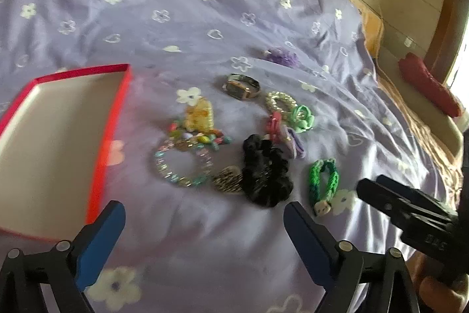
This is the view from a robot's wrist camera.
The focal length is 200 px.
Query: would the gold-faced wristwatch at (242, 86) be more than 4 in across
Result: no
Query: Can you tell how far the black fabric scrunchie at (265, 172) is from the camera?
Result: Maybe 203 mm.
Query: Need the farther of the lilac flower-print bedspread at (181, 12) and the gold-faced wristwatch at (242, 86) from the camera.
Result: The lilac flower-print bedspread.
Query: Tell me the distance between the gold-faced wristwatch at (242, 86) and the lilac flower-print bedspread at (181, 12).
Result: Roughly 314 mm in a straight line.
